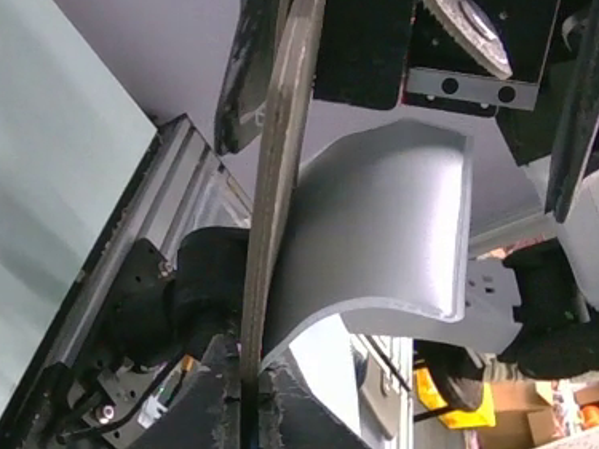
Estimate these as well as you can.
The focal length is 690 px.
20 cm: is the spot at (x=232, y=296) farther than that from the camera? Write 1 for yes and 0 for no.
1

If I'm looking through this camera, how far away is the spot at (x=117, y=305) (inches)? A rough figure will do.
Somewhere near 22 in.

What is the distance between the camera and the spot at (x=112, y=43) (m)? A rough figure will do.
Its depth is about 0.74 m.

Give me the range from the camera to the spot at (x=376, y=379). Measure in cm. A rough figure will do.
The spot at (x=376, y=379) sits about 96 cm away.

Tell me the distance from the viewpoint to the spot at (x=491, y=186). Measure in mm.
Estimated at 823 mm.

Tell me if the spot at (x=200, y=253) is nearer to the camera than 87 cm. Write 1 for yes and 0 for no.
1

